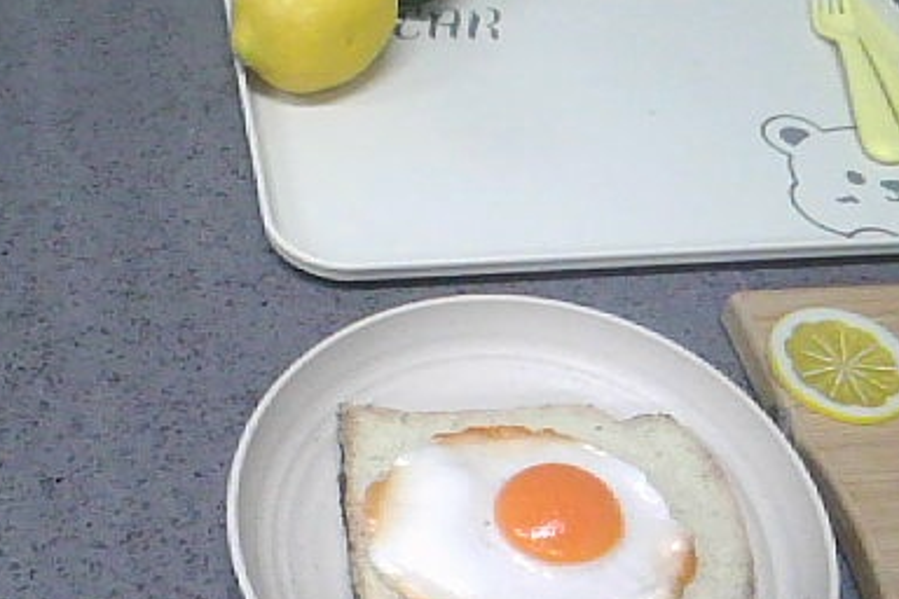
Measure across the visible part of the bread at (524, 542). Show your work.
True span: about 13.4 cm
Endpoints: (350, 554), (745, 529)
Span in pixels = sqrt((745 - 350)^2 + (554 - 529)^2) = 396 px
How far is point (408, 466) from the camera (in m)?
0.377
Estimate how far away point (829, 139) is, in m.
0.578
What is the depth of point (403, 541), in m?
0.358
